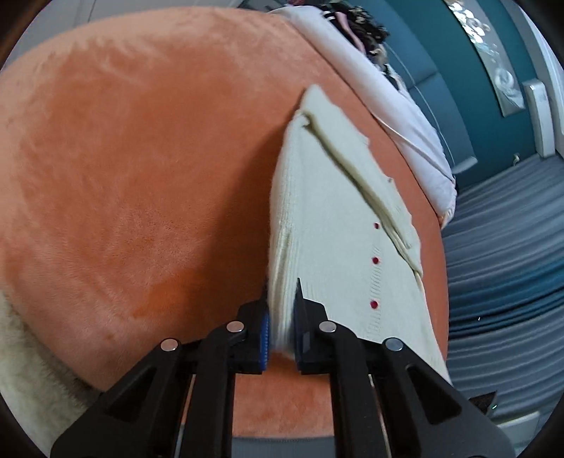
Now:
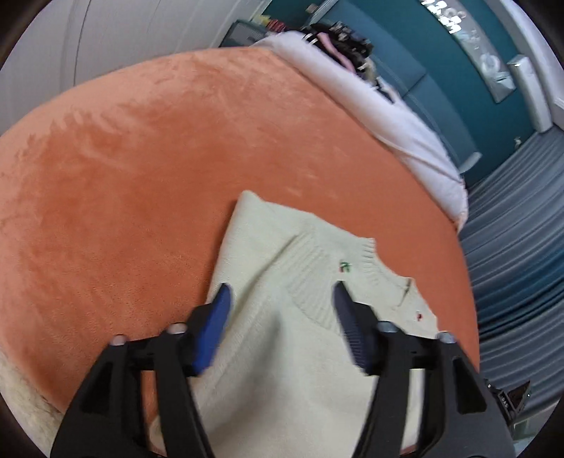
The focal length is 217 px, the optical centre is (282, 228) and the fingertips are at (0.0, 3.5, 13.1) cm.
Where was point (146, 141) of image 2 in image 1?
[161, 66]
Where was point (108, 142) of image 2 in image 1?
[125, 62]
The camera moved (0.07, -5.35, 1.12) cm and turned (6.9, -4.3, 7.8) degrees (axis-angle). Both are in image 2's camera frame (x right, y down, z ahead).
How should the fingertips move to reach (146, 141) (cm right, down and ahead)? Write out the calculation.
Match in image 1: (161, 66)
Lens distortion: too large to triangulate
Estimated depth ≈ 19.0 cm
Right of the camera ≈ -14.9 cm
Down from the camera ≈ -9.6 cm
From the fingertips = (right, down, depth) − fingertips = (-14.9, -9.6, 19.0) − (0.0, 3.5, 13.1) = (-14.9, -13.1, 5.9) cm
If I closed now, would that point be between the fingertips? no
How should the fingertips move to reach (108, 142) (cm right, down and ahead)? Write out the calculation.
Match in image 1: (125, 62)
Lens distortion: too large to triangulate
Estimated depth ≈ 15.8 cm
Right of the camera ≈ -18.1 cm
Down from the camera ≈ -9.0 cm
From the fingertips = (right, down, depth) − fingertips = (-18.1, -9.0, 15.8) − (0.0, 3.5, 13.1) = (-18.1, -12.5, 2.7) cm
If I closed now, would that point be between the fingertips? no
